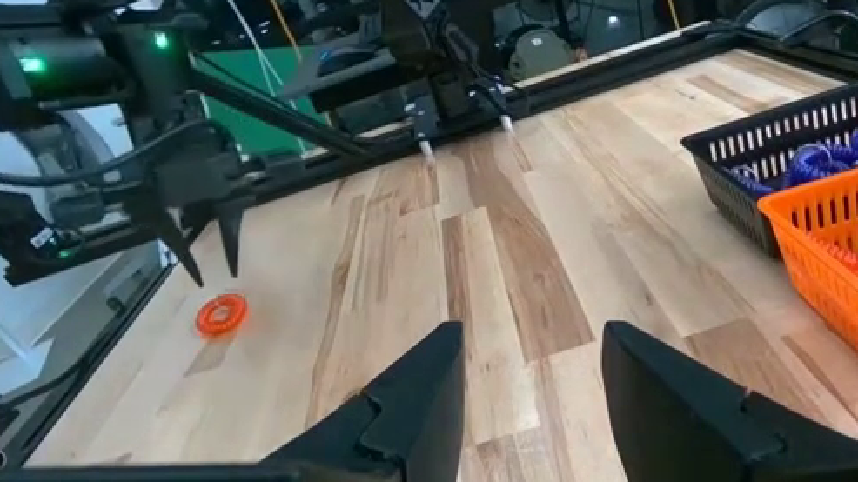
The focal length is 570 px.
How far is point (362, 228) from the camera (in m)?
0.572
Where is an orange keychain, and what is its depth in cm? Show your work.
Position in the image: (221, 314)
Edge pixels: (196, 328), (246, 303)
Apparent span = √((246 - 196)² + (328 - 303)²) = 56 px
Physical span ≈ 4.6 cm
Distance from the camera = focal length × physical span / apparent span = 570 × 4.6 / 56 = 46.8 cm
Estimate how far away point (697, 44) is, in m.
0.727
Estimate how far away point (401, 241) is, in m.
0.522
